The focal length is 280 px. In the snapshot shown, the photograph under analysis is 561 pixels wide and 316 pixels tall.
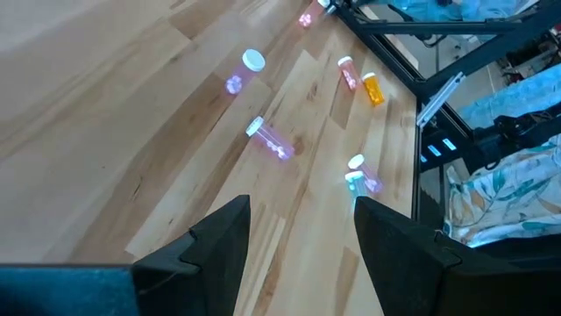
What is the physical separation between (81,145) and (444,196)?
2.585 meters

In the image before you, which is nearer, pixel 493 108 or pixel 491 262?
pixel 491 262

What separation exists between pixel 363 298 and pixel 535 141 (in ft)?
2.156

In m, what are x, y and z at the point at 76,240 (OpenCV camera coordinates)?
(-0.163, 0.064, 0.223)

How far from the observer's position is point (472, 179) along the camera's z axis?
2.582m

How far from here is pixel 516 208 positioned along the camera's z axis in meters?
2.125

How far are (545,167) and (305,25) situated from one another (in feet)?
8.568

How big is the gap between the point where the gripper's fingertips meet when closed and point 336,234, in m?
0.288

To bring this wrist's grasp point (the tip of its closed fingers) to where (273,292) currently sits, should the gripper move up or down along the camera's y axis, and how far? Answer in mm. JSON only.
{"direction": "down", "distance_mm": 120}

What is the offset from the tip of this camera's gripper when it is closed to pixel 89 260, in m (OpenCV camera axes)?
(-0.163, 0.060, 0.113)

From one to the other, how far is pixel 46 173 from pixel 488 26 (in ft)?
2.423

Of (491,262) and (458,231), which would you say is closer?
(491,262)

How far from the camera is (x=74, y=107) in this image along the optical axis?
0.256 meters

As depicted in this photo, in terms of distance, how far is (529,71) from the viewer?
13.626 ft

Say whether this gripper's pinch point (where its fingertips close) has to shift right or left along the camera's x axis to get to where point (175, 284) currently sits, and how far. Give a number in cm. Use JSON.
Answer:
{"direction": "left", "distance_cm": 2.6}

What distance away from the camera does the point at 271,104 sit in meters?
0.402

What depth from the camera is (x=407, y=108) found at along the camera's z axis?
66.0 cm

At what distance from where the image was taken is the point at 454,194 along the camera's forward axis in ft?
8.008

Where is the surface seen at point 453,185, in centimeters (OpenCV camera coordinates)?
(151.9, 22.3, 250.0)

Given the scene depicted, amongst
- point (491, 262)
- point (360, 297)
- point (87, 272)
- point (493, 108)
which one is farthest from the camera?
point (493, 108)

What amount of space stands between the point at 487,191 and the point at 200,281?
3.030m

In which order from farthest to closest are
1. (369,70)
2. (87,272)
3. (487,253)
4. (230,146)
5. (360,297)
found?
(487,253) → (369,70) → (360,297) → (230,146) → (87,272)

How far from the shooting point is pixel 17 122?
0.229m

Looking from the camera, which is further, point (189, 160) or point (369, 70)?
point (369, 70)

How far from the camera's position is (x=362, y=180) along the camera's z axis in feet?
1.424

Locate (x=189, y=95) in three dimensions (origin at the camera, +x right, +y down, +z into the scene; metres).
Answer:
(-0.108, -0.076, 0.331)

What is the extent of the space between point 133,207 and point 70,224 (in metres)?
0.047
